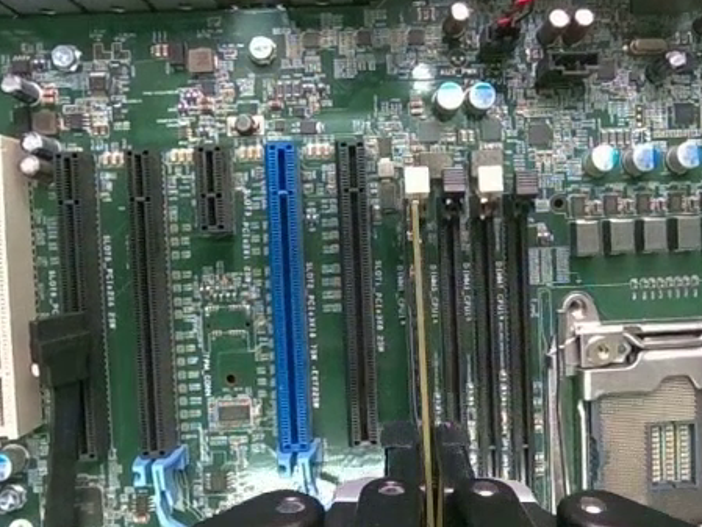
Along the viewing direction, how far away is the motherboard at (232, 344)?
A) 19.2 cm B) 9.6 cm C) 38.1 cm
A) 19.2 cm
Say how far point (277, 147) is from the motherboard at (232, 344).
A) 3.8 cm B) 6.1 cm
B) 6.1 cm
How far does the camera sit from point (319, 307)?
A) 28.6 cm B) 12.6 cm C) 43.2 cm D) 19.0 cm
D) 19.0 cm
